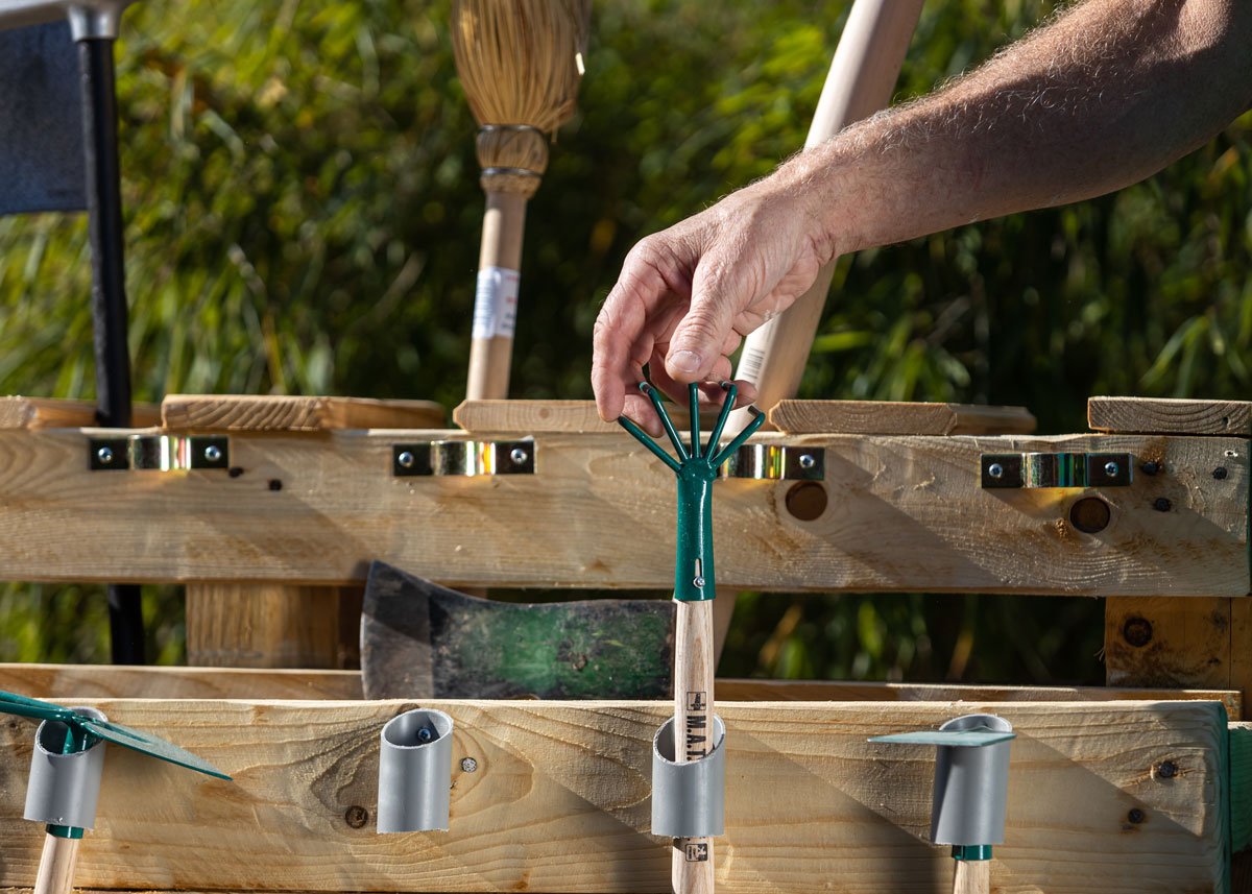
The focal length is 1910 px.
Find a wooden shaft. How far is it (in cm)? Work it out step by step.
Location: (694, 730)
Opposite edges: (691, 893), (694, 602)
Size in the image = √((694 - 691)² + (893 - 602)²) = 291 px
Real size ≈ 16.5 cm
Distance from the camera = focal length · real size / size in the image = 1910 · 16.5 / 291 = 108.3 cm
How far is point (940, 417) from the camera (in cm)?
136.8
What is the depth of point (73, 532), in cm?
140.8
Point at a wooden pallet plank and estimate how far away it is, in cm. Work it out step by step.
Location: (293, 412)
Opposite edges: (161, 410), (443, 414)
Size in the image = √((443 - 161)² + (414 - 410)²) = 282 px
Real size ≈ 20.6 cm
Distance from the camera = focal length · real size / size in the image = 1910 · 20.6 / 282 = 139.5 cm
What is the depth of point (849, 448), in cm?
135.7
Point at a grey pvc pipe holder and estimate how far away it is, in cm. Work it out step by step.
Location: (970, 787)
Opposite edges: (962, 844), (982, 714)
Size in the image = √((982 - 962)² + (844 - 714)²) = 132 px
Real size ≈ 7.6 cm
Distance from the camera = focal length · real size / size in the image = 1910 · 7.6 / 132 = 110.0 cm
